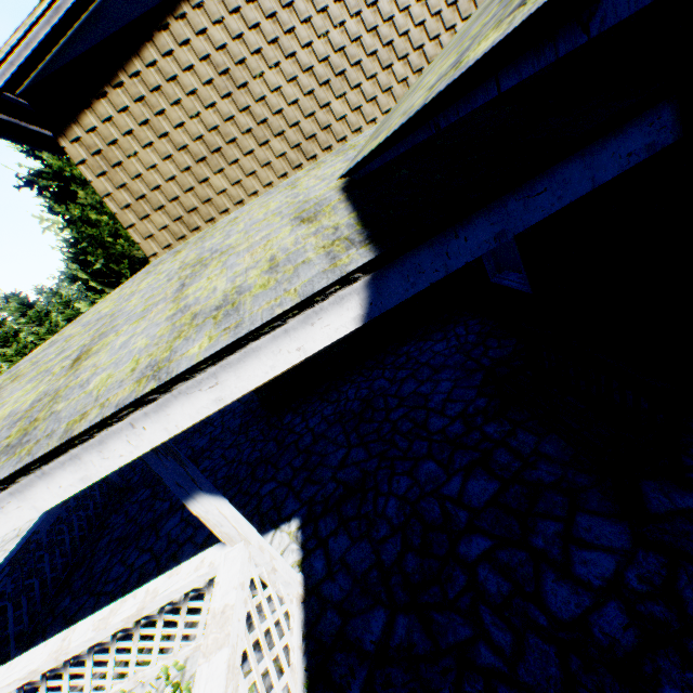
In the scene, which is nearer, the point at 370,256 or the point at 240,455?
the point at 370,256

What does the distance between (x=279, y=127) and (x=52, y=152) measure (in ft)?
16.6

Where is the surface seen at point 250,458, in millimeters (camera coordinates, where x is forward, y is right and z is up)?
(6859, -1897, -2219)

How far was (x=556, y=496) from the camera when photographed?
336 cm

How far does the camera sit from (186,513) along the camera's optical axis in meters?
6.37

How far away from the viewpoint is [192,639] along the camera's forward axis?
13.4 feet

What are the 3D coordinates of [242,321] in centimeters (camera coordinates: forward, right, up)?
(222, -67, 16)

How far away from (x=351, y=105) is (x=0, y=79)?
5208 mm

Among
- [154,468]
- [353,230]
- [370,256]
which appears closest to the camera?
[370,256]

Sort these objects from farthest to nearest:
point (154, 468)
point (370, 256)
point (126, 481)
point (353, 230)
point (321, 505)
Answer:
1. point (126, 481)
2. point (321, 505)
3. point (154, 468)
4. point (353, 230)
5. point (370, 256)

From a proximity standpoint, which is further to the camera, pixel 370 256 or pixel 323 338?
pixel 323 338

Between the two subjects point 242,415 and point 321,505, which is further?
point 242,415

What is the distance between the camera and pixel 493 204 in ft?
6.93

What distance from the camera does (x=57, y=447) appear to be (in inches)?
83.6

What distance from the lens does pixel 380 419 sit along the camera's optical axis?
5.79 metres

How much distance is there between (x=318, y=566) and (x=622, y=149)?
15.4ft

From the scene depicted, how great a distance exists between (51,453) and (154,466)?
3.09 feet

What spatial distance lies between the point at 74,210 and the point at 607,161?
1980cm

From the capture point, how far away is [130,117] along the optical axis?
18.9 ft

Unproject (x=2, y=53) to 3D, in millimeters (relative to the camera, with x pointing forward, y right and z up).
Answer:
(4812, -4775, 4068)

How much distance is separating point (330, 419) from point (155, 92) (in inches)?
248

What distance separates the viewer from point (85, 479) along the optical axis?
2314mm

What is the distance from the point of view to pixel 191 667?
3.80 meters
